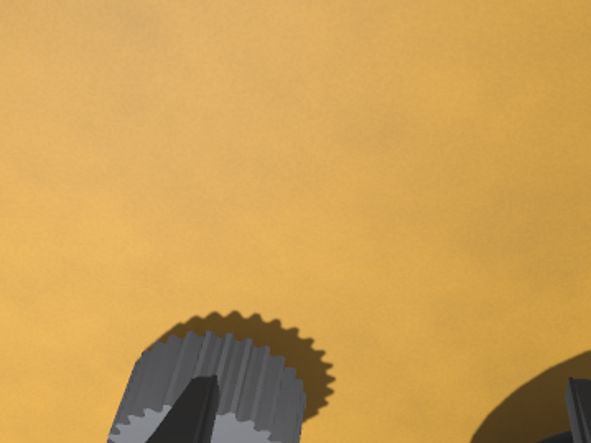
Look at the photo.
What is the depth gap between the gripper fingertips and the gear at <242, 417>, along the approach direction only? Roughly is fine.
I'd say 5 cm.
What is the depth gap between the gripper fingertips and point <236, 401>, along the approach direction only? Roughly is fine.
I'd say 5 cm.
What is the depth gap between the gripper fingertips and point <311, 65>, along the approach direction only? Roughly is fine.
I'd say 7 cm.
